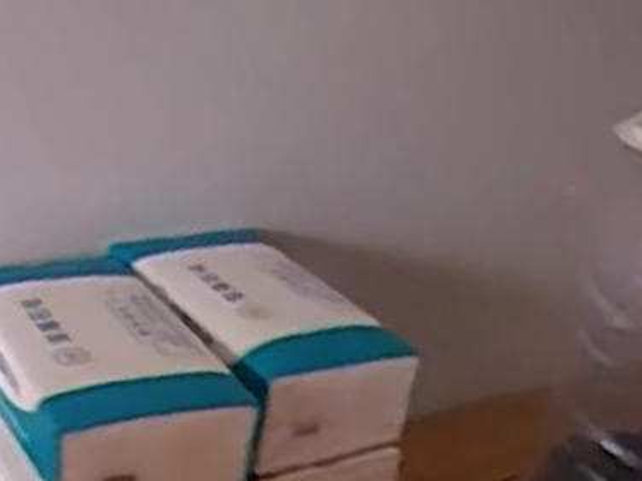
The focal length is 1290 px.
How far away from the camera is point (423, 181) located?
0.809 m

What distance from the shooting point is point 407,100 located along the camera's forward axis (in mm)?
759

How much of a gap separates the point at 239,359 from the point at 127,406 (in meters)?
0.087

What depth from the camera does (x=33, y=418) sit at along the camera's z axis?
522 millimetres

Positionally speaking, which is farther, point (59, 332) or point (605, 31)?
point (605, 31)

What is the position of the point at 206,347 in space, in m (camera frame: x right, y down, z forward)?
(-0.053, 0.049, 0.589)

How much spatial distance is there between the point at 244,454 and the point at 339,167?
0.246 meters

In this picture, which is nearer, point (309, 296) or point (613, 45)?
point (309, 296)

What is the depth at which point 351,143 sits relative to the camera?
0.748m

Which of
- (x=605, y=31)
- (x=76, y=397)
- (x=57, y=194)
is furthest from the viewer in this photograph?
(x=605, y=31)

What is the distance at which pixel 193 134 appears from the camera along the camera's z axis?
0.648m

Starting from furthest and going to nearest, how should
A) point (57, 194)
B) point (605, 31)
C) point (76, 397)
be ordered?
point (605, 31)
point (57, 194)
point (76, 397)

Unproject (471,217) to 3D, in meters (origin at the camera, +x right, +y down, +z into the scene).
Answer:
(0.098, -0.015, 0.850)

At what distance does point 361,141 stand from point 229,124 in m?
0.118

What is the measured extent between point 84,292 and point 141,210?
67mm

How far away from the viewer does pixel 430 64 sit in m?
0.755

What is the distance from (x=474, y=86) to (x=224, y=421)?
33.1 cm

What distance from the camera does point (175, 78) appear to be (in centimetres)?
60.6

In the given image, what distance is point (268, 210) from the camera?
734mm

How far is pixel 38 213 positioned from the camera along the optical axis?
62.6 cm

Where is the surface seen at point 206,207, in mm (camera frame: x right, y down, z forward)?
(-62, -18, 701)

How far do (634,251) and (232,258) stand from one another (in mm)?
214

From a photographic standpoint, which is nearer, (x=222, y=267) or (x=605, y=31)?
(x=222, y=267)
